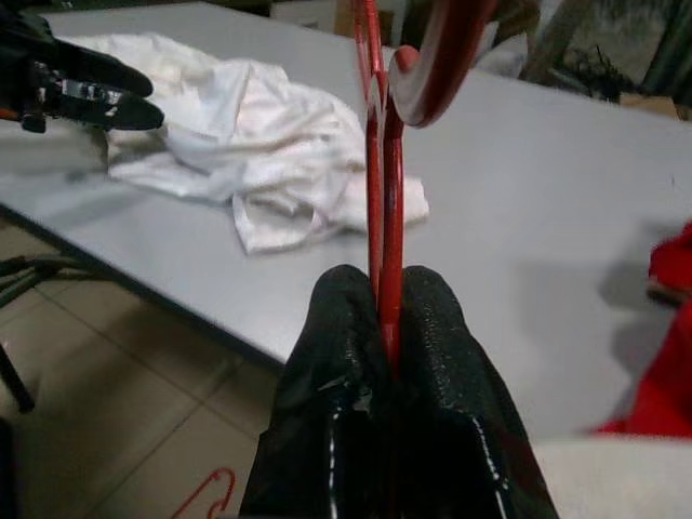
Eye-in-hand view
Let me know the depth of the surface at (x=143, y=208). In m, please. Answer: Looks like 0.312 m.
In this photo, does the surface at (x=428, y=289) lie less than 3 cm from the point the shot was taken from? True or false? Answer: False
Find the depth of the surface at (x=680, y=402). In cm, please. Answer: I'd estimate 20.9 cm.
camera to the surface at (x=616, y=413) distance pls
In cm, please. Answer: Somewhere near 21.7 cm.
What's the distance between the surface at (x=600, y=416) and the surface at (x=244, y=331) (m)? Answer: approx 0.185 m
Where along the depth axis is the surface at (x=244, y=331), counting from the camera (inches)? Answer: Depth: 9.2 in.
